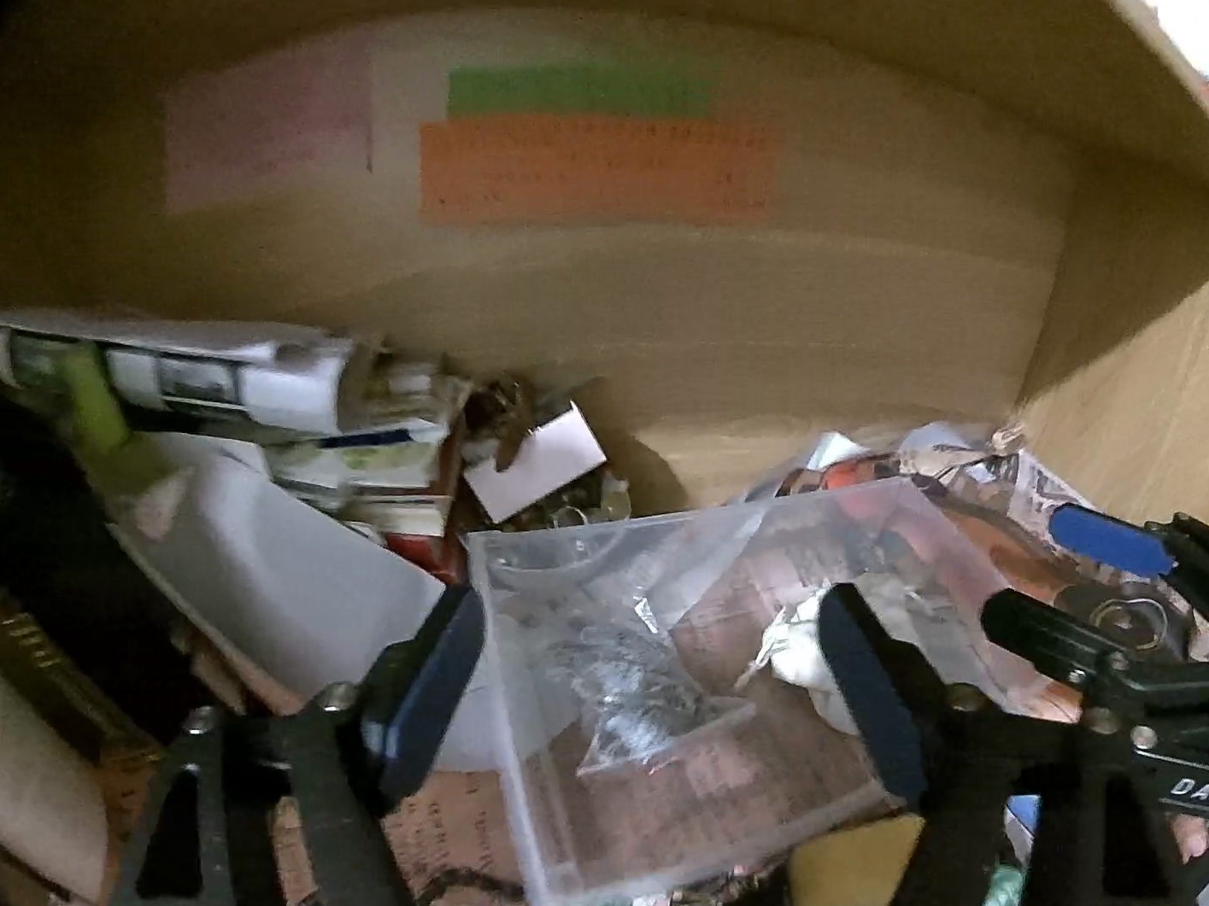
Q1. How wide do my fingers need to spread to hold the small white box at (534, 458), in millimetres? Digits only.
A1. 31

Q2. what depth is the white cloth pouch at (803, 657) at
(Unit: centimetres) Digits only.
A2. 23.5

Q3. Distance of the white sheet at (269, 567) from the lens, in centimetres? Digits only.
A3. 17.3

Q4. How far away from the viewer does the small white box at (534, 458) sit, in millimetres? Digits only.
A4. 271

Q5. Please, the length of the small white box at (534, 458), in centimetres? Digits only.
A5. 7.2

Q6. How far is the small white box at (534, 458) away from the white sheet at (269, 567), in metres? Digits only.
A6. 0.146

